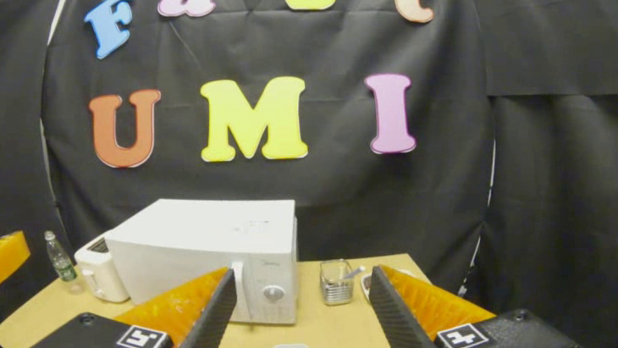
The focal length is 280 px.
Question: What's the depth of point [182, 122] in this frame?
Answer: Its depth is about 81.8 centimeters.

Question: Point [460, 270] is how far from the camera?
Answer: 97.5 centimeters.

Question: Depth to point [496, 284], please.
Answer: Point [496, 284] sits about 82.1 centimeters away.

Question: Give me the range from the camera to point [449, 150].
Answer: I'd estimate 90.0 centimeters.

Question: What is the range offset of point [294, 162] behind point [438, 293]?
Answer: Depth difference is 79.8 centimeters.

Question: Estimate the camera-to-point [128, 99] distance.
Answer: Looks like 75.1 centimeters.

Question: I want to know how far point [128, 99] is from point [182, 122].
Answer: approx 23.5 centimeters

